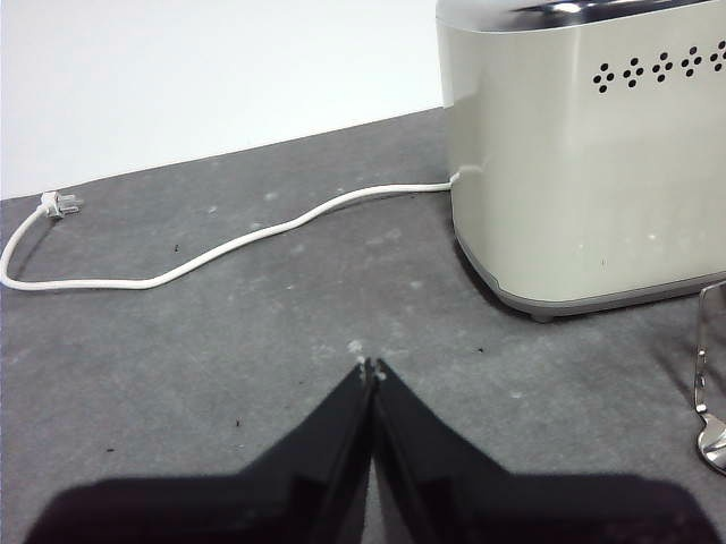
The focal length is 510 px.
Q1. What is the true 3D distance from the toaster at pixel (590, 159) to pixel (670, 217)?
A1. 6.0 cm

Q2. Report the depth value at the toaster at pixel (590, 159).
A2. 24.7 cm

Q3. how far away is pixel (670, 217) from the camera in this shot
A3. 26.8 cm

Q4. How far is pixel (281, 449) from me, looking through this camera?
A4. 8.7 cm

